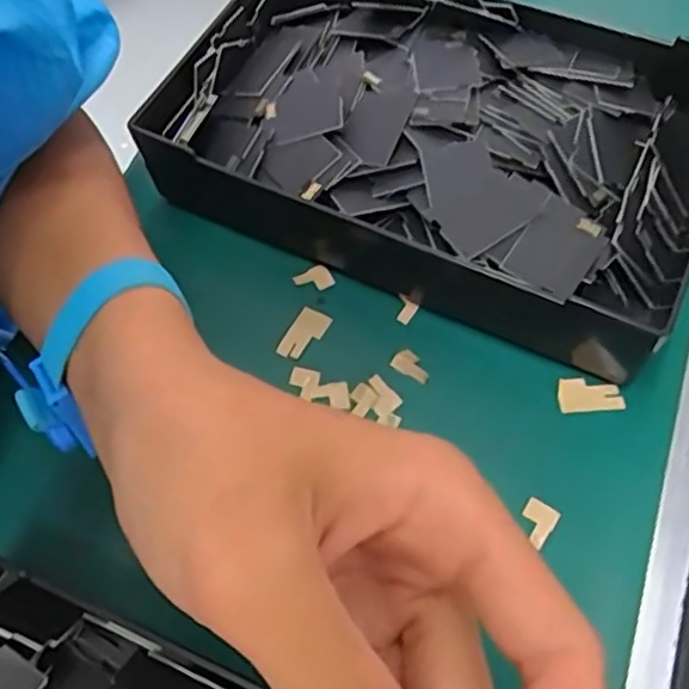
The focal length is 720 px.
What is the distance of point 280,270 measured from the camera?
0.362 meters

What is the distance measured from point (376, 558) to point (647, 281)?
0.653 feet

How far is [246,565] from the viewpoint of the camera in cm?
14.9

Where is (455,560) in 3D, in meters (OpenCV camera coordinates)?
(0.026, 0.050, 0.174)

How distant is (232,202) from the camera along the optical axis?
0.345m

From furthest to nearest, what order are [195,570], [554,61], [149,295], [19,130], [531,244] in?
[554,61] > [531,244] > [19,130] > [149,295] > [195,570]

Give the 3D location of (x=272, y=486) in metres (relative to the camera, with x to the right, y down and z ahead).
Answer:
(-0.016, 0.032, 0.166)

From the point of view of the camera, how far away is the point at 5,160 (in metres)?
0.282

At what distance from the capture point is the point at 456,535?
6.74 inches

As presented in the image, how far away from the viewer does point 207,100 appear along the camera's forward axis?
0.339 meters

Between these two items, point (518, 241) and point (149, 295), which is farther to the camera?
point (518, 241)

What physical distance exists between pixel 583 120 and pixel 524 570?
22.9cm

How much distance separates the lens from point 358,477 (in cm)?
17.2

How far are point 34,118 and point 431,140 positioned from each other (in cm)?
16.7

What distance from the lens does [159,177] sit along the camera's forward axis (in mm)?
361

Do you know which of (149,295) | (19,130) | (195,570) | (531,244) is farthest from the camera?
(531,244)

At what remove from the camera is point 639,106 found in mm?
337

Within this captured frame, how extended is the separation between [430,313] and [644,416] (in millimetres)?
103

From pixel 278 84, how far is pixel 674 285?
0.210 m

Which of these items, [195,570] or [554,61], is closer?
[195,570]

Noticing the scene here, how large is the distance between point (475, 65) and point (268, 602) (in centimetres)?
28.6

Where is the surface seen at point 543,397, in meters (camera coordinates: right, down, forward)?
(0.089, 0.023, 0.327)

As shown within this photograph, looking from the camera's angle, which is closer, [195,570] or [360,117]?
[195,570]
